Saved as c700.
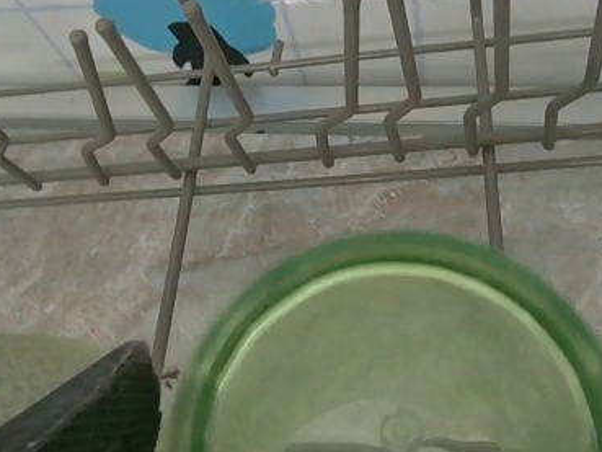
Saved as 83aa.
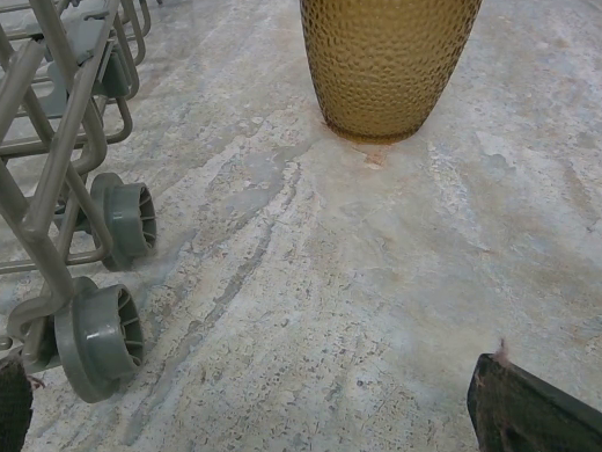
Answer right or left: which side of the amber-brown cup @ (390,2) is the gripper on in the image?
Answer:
left
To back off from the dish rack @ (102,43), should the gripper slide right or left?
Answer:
right
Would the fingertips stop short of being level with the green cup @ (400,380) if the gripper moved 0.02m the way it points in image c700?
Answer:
no
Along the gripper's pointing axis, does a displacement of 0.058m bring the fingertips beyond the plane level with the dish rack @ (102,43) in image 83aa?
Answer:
no
